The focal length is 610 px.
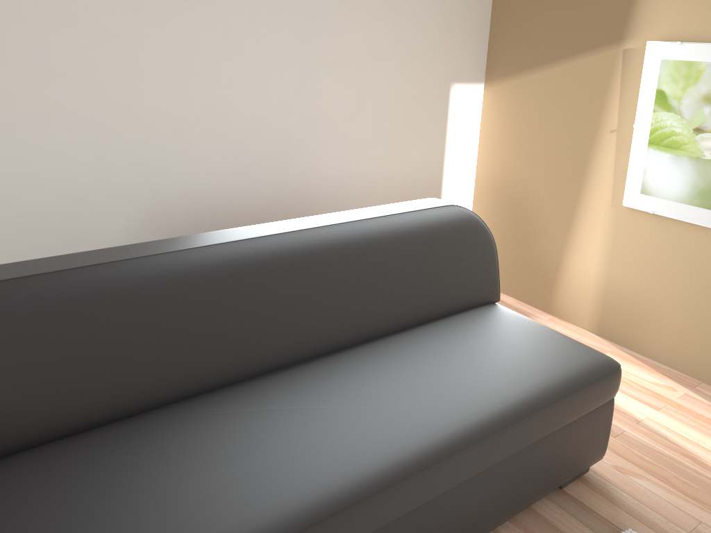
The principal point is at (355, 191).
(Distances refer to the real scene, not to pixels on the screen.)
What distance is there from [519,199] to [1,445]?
2.91 meters

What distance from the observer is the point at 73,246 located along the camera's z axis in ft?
8.24

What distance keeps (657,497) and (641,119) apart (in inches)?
66.5

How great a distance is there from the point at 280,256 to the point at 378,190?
58.4 inches

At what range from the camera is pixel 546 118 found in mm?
3443

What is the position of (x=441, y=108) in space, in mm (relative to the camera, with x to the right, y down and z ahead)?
(506, -486, 3602)

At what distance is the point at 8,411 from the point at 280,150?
5.75 ft

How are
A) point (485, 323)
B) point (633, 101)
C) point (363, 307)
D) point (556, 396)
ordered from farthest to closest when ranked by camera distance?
point (633, 101) → point (485, 323) → point (363, 307) → point (556, 396)

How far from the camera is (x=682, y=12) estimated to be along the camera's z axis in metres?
2.80

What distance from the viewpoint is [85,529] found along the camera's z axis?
4.20 ft

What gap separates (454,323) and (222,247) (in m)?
0.93

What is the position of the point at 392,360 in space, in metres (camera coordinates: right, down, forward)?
(0.12, 0.56, 2.02)

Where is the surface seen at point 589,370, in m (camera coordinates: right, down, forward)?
(0.78, 0.60, 2.04)

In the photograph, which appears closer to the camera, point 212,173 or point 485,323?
point 485,323

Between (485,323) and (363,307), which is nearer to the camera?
(363,307)

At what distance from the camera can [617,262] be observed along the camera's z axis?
3191 mm

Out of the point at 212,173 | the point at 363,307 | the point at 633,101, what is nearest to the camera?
the point at 363,307

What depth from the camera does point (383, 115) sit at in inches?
132

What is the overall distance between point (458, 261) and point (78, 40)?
172 centimetres

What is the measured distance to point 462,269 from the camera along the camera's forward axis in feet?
8.04

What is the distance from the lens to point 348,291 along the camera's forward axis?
212 centimetres

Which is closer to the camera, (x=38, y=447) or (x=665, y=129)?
(x=38, y=447)

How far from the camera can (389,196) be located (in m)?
3.51
